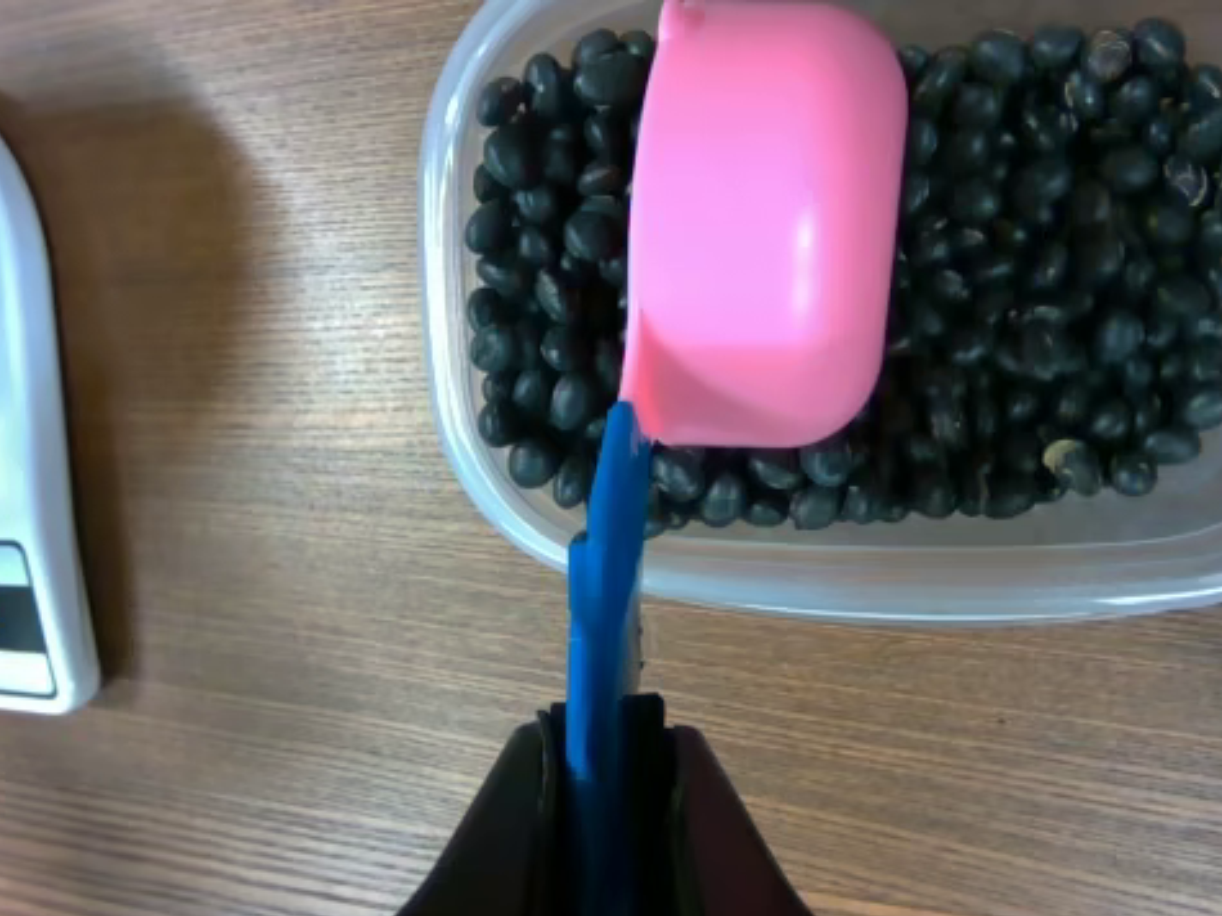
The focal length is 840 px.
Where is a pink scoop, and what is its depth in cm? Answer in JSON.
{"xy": [773, 119], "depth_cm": 11.8}
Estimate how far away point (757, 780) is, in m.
0.224
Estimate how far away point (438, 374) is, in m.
0.156
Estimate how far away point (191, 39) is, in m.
0.252
